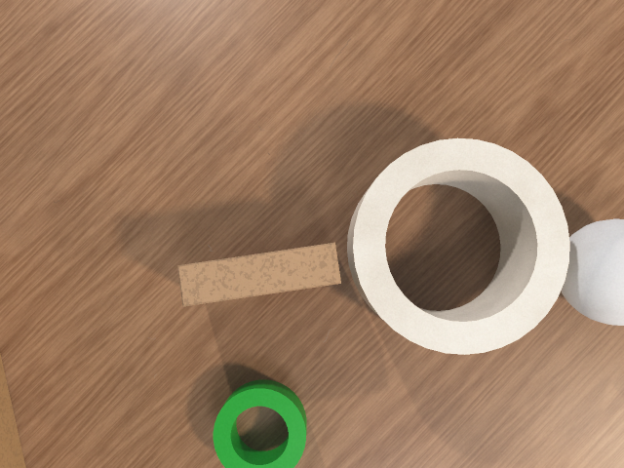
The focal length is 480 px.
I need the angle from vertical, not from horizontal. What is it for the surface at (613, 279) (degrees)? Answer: 54 deg.
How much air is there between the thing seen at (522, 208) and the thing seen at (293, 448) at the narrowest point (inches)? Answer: 2.7 inches.
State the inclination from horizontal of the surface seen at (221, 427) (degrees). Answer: 0 deg.
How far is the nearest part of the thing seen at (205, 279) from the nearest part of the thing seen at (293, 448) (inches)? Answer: 2.0 inches.
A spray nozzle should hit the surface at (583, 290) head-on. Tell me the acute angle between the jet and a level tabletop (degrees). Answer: 25 deg.
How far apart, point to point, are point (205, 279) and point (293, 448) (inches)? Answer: 4.2 inches.
